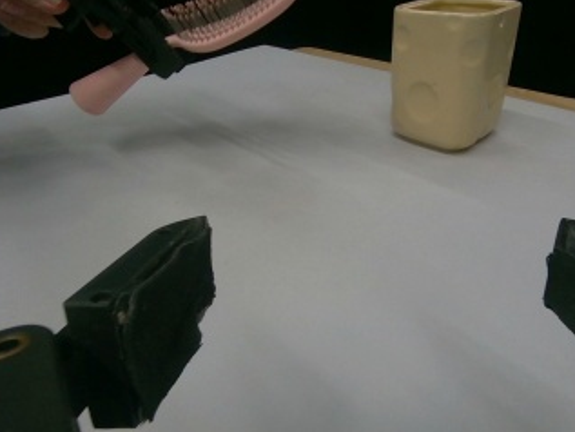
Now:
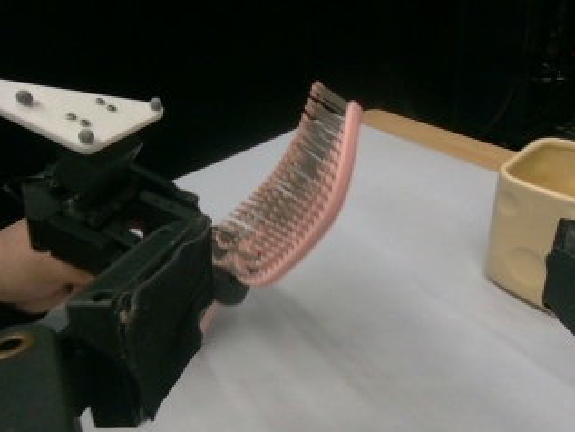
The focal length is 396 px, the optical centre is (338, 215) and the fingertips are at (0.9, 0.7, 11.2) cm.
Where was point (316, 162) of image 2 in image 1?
out of view
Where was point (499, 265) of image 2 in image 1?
[400, 110]
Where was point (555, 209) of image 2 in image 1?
[439, 29]
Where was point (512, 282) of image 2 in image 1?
[411, 125]
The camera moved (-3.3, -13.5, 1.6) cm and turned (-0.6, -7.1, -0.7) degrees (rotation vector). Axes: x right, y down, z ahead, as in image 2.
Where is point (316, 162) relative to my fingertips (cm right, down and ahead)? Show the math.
Match in image 1: out of view, so can't triangulate
Estimated depth: about 19.5 cm
Right of the camera = (x - centre x) * depth / focal length = (316 - 338) * 19.5 / 396 = -1.1 cm
Down from the camera = (y - centre y) * depth / focal length = (162 - 215) * 19.5 / 396 = -2.6 cm
Offset = (right, down, depth) - fingertips = (-1.1, -2.6, 19.5) - (0.9, 0.7, 11.2) = (-2.0, -3.3, 8.3) cm
Would closing now pinch that exact spot? no
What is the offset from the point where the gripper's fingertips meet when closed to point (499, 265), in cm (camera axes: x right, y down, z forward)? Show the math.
Match in image 1: (400, 110)
Lens distortion: small
With the camera's turn undone = (400, 110) rotated by (0.6, 7.1, 0.7) degrees = (453, 104)
Parallax in y = 104 - 265 = -161 px
Pixels from centre = 104 - 215 = -111 px
Depth = (focal length * move down - pixels from centre * move ahead) / parallax = (396 * (-13.5) - (-111) * 1.6) / (-161) = (-5346 - (-177.6)) / (-161) = -5168.4 / (-161) = 32.1 cm
Right of the camera = (x - centre x) * depth / focal length = (499 - 338) * 32.1 / 396 = 13.1 cm
Down from the camera = (y - centre y) * depth / focal length = (265 - 215) * 32.1 / 396 = 4.1 cm
Offset = (right, down, depth) - fingertips = (13.1, 4.1, 32.1) - (0.9, 0.7, 11.2) = (12.2, 3.4, 20.9) cm
Would closing now pinch that exact spot? no
